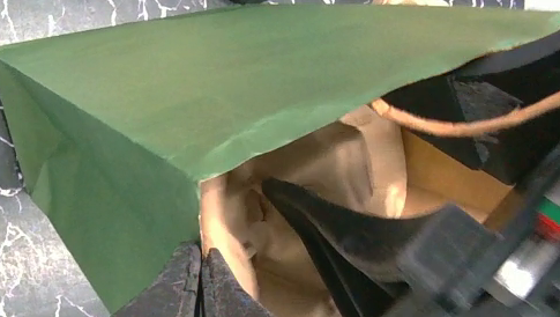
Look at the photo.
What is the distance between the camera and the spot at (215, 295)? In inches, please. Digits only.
3.8

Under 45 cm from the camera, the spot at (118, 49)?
Yes.

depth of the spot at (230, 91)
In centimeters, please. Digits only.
17.8

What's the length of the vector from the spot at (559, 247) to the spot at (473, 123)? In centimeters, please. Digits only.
8.9

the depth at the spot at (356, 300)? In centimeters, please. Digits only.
18.7

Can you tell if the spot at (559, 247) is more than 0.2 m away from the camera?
No.

